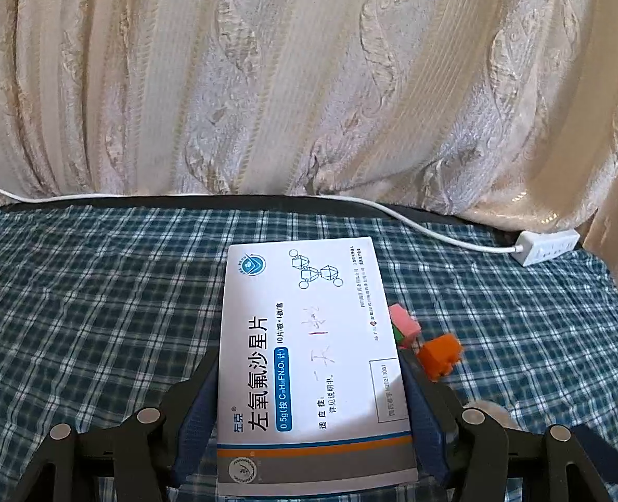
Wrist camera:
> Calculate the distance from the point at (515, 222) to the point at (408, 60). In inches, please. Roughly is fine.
Estimated: 11 inches.
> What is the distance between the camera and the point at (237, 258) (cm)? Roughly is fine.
13 centimetres from the camera.
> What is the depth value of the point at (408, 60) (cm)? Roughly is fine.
Maybe 33 centimetres.
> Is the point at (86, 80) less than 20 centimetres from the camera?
No
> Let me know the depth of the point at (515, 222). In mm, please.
Maybe 402 millimetres.
